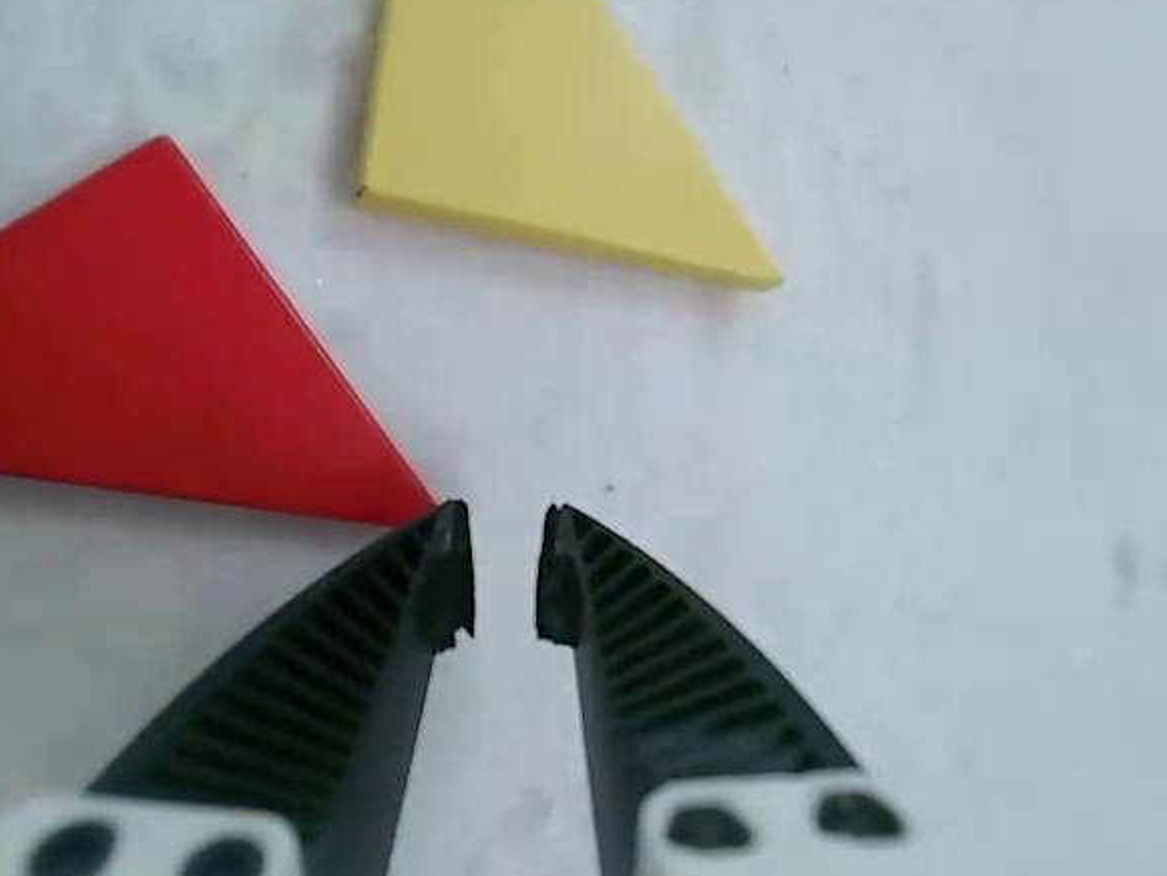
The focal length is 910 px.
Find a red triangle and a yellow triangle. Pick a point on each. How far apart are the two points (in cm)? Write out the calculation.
Red triangle: at (125, 344), depth ≈ 12.4 cm
Yellow triangle: at (525, 123), depth ≈ 13.9 cm
Offset across the image ≈ 6.4 cm
Depth offset = 13.9 − 12.4 = 1.5 cm
Total distance = √(offset across the image² + depth offset²) = √(6.4² + 1.5²) = 6.6 cm
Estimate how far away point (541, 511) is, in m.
0.15
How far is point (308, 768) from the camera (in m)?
0.09
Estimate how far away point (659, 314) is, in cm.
15.5
